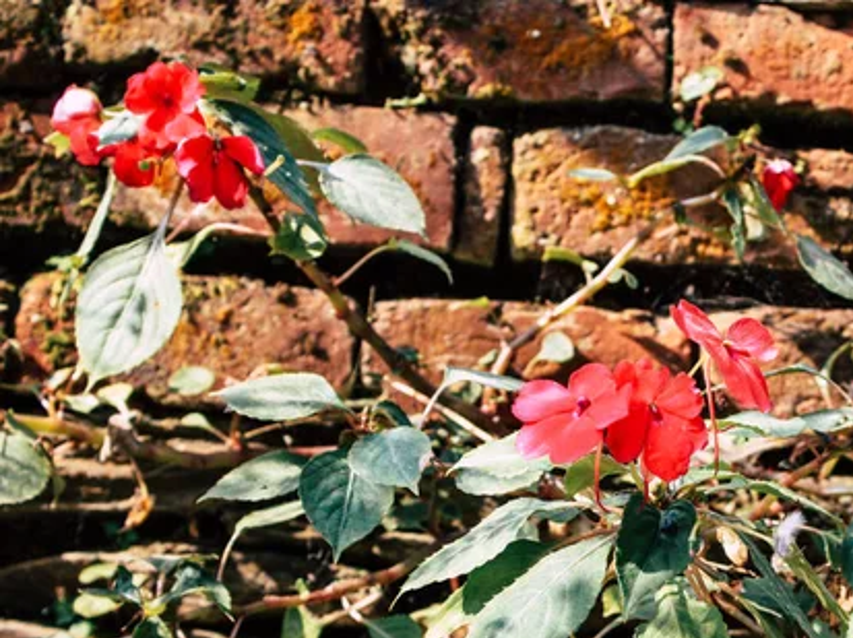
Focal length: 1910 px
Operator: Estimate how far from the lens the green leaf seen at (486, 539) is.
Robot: 70.9 cm.
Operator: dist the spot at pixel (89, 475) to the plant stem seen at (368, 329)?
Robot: 15.0 cm.
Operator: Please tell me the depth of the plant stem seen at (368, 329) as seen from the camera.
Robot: 83.0 cm.
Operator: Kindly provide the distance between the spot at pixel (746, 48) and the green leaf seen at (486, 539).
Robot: 31.2 cm.
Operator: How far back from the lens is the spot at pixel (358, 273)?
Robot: 90.2 cm.
